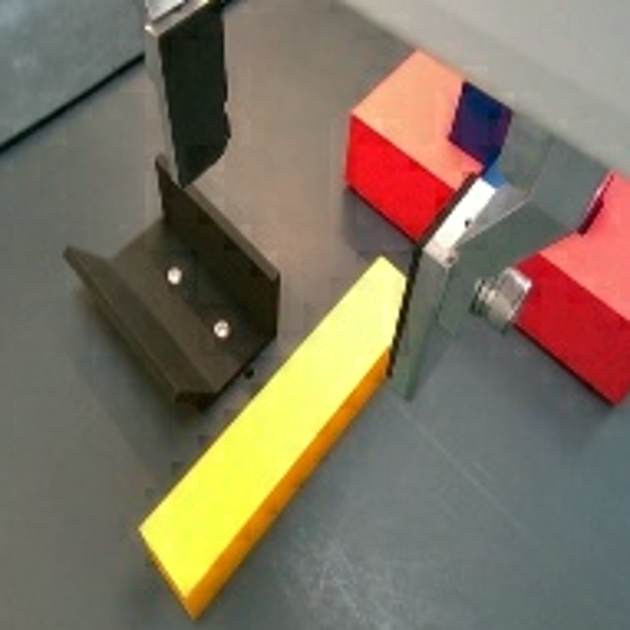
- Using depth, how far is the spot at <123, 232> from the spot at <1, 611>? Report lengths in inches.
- 8.6 in
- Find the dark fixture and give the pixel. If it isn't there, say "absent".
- <179, 298>
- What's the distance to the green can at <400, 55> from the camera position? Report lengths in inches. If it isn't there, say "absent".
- absent
